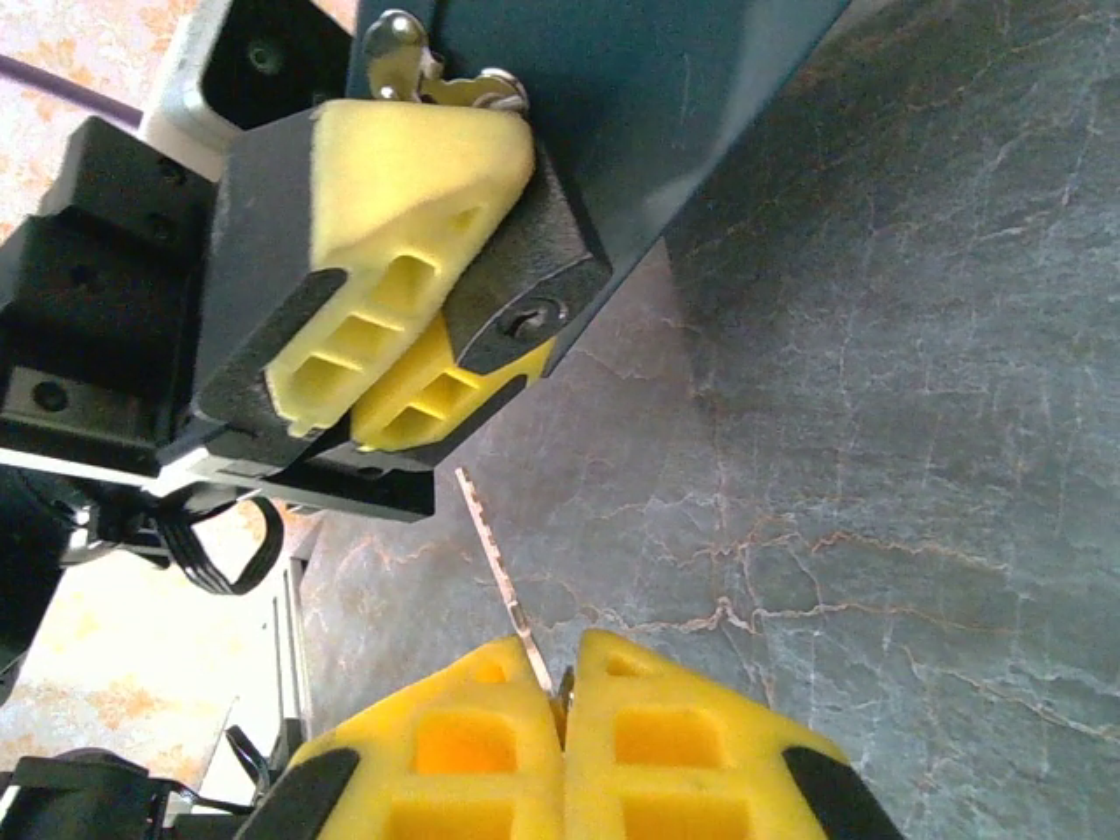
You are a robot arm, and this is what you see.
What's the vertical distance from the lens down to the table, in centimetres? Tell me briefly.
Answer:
The camera is at 12.9cm.
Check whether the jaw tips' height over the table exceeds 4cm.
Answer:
Yes
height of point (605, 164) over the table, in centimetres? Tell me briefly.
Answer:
Its height is 8.1cm.
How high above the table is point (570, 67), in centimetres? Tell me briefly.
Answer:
It's 9.1cm up.
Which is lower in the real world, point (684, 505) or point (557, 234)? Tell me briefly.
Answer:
It's point (684, 505).
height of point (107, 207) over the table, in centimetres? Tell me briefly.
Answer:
Its height is 15.3cm.
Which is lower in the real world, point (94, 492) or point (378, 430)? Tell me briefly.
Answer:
It's point (378, 430).
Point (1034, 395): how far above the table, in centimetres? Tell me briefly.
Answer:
It's 0.0cm up.
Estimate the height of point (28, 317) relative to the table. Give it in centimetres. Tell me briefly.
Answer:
Its height is 15.7cm.
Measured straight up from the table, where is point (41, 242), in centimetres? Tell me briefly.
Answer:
Its height is 16.0cm.
